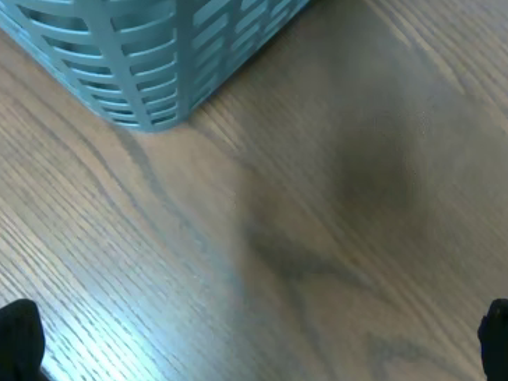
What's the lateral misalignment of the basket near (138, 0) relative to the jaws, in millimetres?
Maybe 44 mm to the left.
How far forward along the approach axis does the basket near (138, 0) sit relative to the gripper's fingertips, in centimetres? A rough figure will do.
The basket near (138, 0) is 11 cm ahead.
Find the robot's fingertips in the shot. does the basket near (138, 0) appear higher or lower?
In the shot, the basket near (138, 0) appears higher than the robot's fingertips.
